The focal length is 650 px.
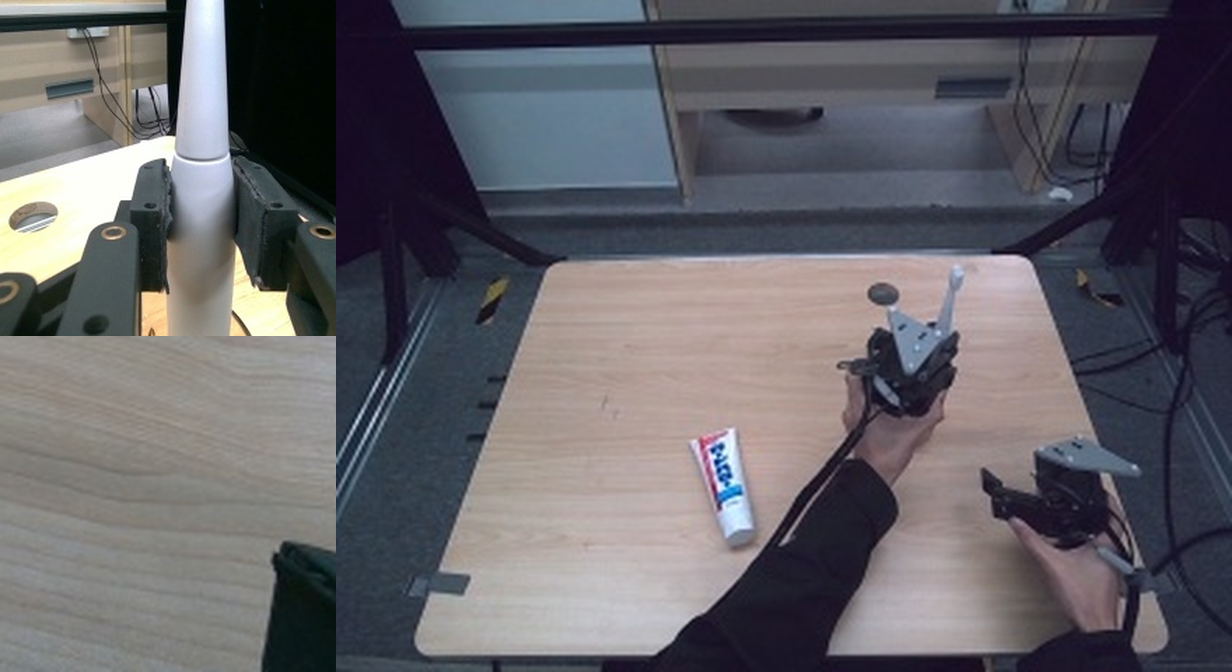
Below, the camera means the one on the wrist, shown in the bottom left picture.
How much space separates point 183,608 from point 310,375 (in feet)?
0.32

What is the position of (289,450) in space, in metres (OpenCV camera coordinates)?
(0.033, -0.015, 0.201)

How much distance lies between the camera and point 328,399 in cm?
21.7

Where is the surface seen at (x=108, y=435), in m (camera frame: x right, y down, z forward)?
(-0.018, -0.020, 0.193)

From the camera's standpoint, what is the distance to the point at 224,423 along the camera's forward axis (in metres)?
0.20

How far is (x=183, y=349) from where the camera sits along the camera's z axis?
0.731ft

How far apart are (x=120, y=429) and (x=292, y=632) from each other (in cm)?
11.2

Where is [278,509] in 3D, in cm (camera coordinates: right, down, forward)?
(2.8, 0.2, 18.6)

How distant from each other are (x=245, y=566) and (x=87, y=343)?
0.09 m

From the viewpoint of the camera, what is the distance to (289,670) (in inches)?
3.80

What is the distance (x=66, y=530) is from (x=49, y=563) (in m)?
0.01

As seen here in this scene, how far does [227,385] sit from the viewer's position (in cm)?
21.5

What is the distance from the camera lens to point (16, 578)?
157 mm

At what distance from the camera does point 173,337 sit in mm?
226

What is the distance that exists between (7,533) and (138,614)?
40mm

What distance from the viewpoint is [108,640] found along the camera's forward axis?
152 millimetres

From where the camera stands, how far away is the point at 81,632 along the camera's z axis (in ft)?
0.50
